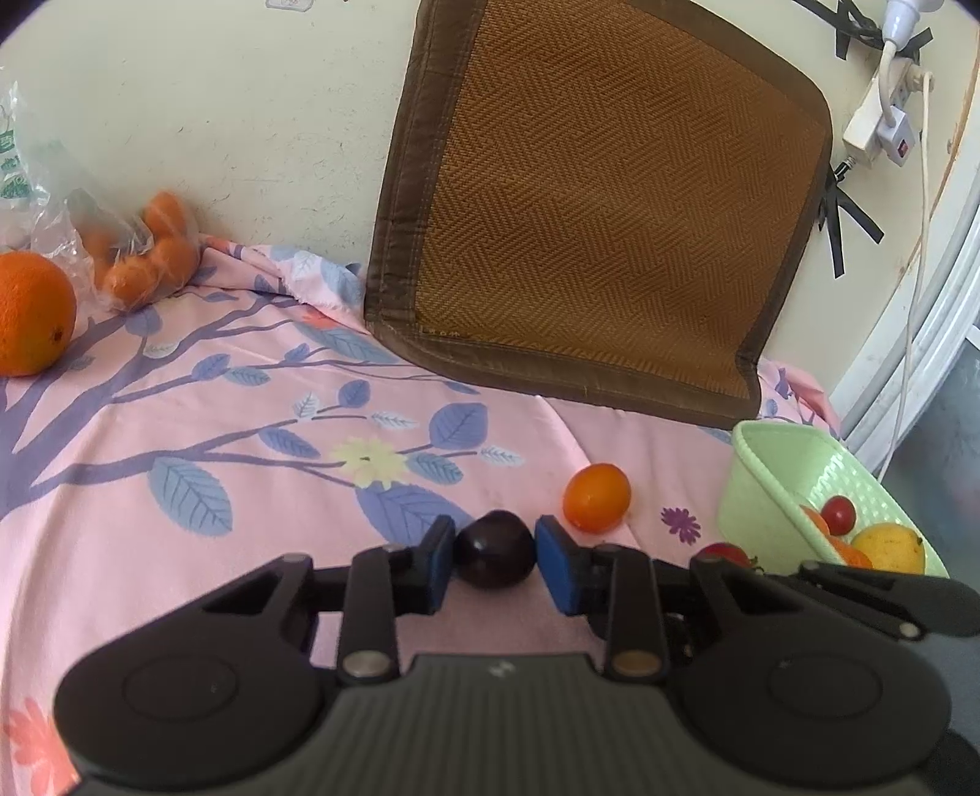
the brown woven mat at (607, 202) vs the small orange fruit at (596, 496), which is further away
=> the brown woven mat
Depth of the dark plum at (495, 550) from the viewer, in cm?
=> around 14.6 cm
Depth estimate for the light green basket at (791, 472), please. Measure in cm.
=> around 28.5 cm
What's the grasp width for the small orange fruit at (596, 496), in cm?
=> around 2.9 cm
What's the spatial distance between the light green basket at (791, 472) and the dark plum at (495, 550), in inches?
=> around 10.0 in
